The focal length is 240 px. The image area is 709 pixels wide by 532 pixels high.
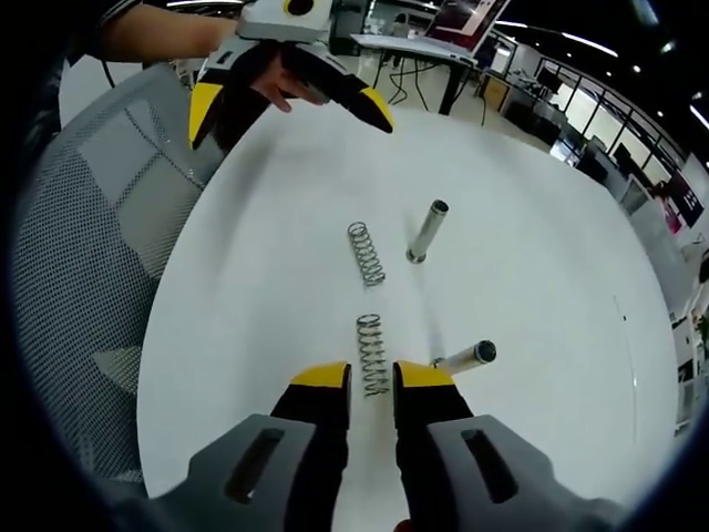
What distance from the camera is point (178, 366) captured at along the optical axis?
0.369ft

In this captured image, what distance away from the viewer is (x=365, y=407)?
121 millimetres

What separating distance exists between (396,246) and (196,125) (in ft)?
0.558

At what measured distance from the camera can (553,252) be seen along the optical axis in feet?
0.741

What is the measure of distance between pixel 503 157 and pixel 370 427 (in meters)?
0.462

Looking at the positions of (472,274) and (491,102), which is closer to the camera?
(472,274)

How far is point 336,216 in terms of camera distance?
0.670ft

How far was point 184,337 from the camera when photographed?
12.5cm

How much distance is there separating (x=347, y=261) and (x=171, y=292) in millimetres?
150

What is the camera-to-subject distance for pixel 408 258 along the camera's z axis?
18.8 centimetres

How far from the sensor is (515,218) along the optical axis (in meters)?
0.246

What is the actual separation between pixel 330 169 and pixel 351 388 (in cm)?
21.9

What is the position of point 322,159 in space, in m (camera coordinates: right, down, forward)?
(-0.049, -0.124, 0.257)

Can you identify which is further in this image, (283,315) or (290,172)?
(290,172)

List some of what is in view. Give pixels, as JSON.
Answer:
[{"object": "grey mesh chair", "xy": [100, 223]}]

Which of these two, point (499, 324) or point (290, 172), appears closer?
point (499, 324)

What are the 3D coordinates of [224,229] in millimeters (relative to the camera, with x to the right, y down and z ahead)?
(-125, -30, 182)

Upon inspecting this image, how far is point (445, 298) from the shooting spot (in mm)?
171
